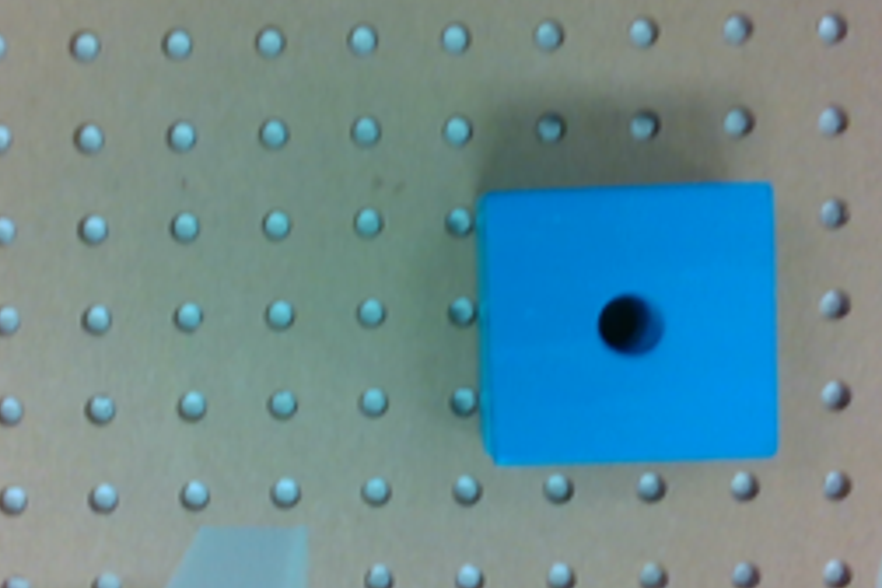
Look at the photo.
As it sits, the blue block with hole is 3 cm tall.
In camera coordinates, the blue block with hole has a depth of 29 cm.
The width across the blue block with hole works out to 7 cm.
